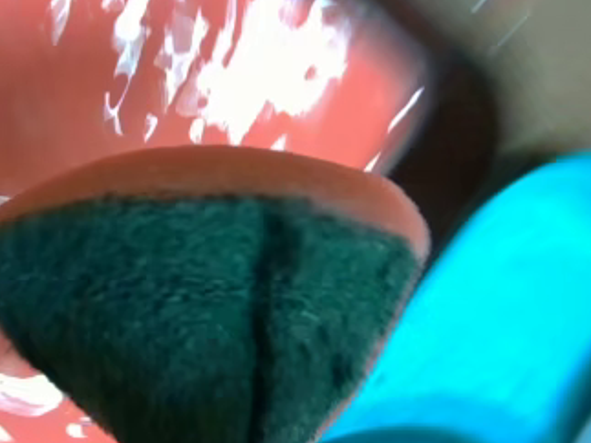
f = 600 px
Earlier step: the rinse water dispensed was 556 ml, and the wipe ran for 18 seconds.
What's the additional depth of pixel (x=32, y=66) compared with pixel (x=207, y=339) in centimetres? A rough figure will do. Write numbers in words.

Eight centimetres.

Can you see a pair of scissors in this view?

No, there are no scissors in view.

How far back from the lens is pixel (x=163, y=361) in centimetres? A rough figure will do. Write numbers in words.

Seven centimetres.

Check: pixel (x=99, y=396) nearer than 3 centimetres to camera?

No.

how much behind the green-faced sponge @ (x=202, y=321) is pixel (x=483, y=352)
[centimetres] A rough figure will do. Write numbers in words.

Eighteen centimetres.

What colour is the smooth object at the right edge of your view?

Bright cyan blue

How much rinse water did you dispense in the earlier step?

556 ml

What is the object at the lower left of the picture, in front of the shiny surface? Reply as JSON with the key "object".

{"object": "sponge-like pad with a fuzzy face and a smooth rim"}

